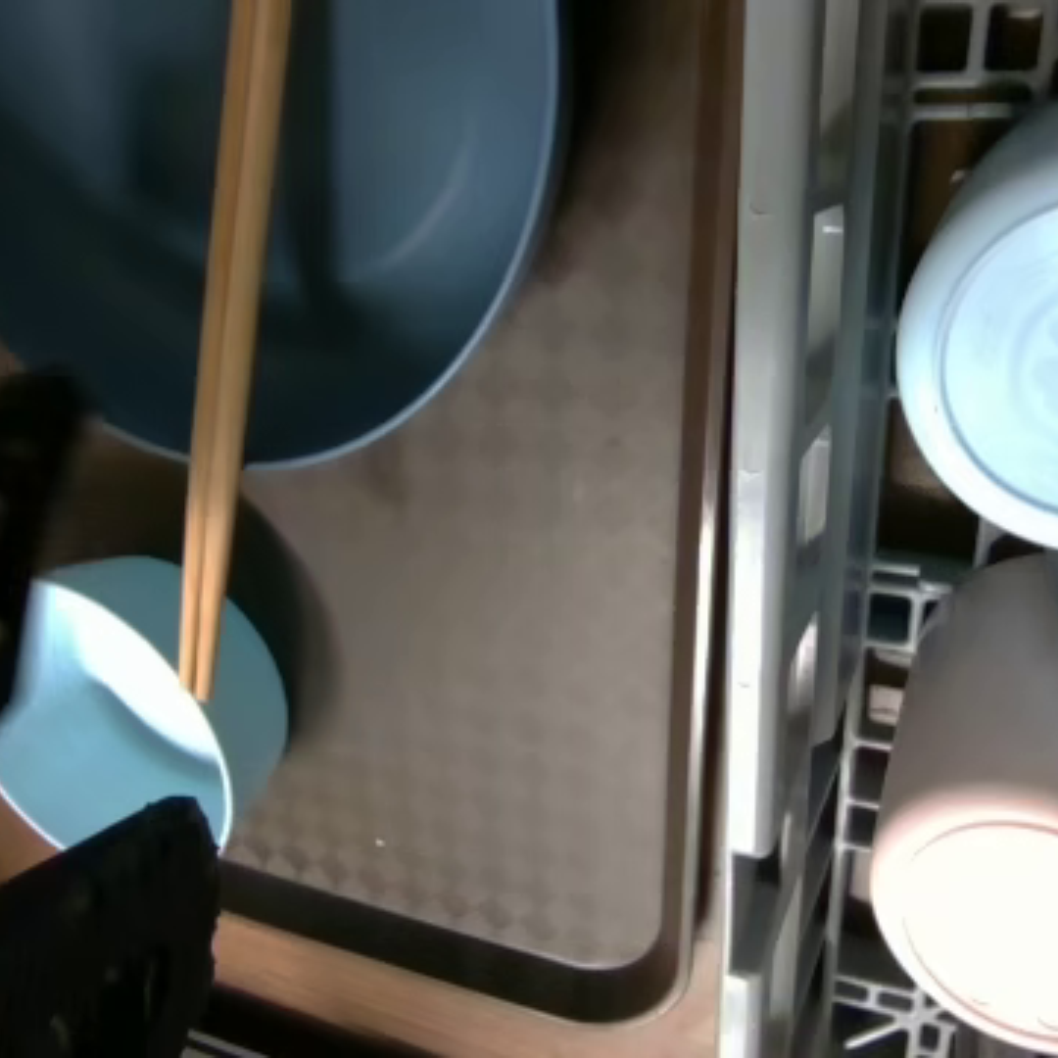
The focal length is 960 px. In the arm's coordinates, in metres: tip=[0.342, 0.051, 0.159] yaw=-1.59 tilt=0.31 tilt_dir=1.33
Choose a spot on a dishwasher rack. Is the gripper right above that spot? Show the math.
Dishwasher rack: at (815, 207)
Going straight down, the gripper lands at: (790, 586)
Offset right in the picture ≈ 0.000 m
Offset up in the picture ≈ 0.061 m
Picture right, in the arm's axes = (cos(yaw), sin(yaw)) = (cos(-1.59), sin(-1.59)) = (-0.019, -1.000)
Picture up, in the arm's axes = (-sin(yaw), cos(yaw)) = (1.000, -0.019)
Move = offset right × picture right + offset up × picture up = 0.000 × (-0.019, -1.000) + 0.061 × (1.000, -0.019) = (0.061, -0.001) m
Target = tip + move = (0.342, 0.051) + (0.061, -0.001) = (0.403, 0.050) m
Length of the move = √(0.061² + (-0.001)²) = 0.061 m
Lined up (within 0.02 m)? 0.061 ≥ 0.02, so no
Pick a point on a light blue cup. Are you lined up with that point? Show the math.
Light blue cup: at (101, 745)
Going straight down, the gripper lands at: (790, 586)
Offset right in the picture ≈ -0.276 m
Offset up in the picture ≈ -0.142 m
Picture right, in the arm's axes = (cos(yaw), sin(yaw)) = (cos(-1.59), sin(-1.59)) = (-0.019, -1.000)
Picture up, in the arm's axes = (-sin(yaw), cos(yaw)) = (1.000, -0.019)
Move = offset right × picture right + offset up × picture up = -0.276 × (-0.019, -1.000) + (-0.142) × (1.000, -0.019) = (-0.137, 0.279) m
Target = tip + move = (0.342, 0.051) + (-0.137, 0.279) = (0.205, 0.330) m
Length of the move = √((-0.137)² + 0.279²) = 0.311 m
Lined up (within 0.02 m)? 0.311 ≥ 0.02, so no
